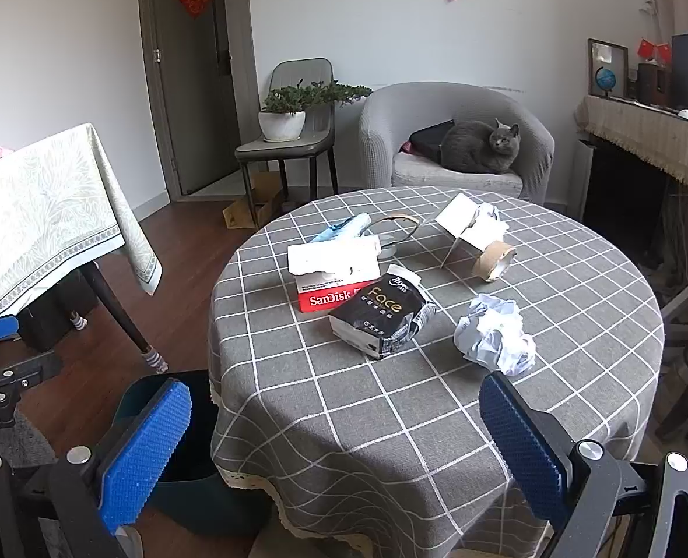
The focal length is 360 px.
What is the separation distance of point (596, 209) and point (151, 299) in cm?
196.0

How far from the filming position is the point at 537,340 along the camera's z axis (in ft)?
0.824

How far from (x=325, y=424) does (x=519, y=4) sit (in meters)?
1.873

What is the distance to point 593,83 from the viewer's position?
1.212 meters

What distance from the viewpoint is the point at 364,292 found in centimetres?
28.7

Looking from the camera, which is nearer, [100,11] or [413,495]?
[413,495]

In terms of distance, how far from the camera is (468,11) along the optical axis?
1.263m

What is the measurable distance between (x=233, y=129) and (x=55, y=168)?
8.308ft

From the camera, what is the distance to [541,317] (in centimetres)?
27.3

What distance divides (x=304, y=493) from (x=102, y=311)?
4.484 ft

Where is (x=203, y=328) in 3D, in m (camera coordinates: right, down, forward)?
(-0.464, 0.166, 1.113)

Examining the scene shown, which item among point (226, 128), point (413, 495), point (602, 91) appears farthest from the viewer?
point (226, 128)

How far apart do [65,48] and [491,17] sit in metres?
2.255

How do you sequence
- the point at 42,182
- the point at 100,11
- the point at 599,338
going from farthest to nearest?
the point at 100,11
the point at 42,182
the point at 599,338

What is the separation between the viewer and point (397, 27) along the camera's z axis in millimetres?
1402

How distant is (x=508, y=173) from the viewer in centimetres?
114.8

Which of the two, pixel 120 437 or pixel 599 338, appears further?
pixel 599 338

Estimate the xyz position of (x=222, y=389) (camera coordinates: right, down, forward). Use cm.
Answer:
(-9.2, 8.5, 25.3)

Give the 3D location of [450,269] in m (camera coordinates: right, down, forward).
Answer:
(0.108, -0.010, 0.350)

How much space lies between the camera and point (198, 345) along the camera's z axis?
3.423 ft

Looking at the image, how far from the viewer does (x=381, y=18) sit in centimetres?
139.7

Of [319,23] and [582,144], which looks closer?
[582,144]

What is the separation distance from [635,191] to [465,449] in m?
1.683
